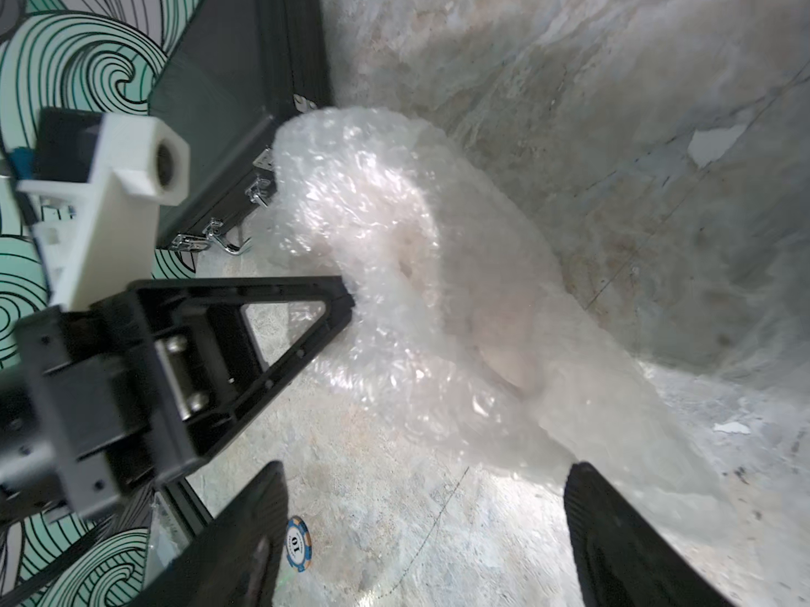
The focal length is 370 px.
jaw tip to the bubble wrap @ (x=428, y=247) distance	7 cm
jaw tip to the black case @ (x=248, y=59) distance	34 cm
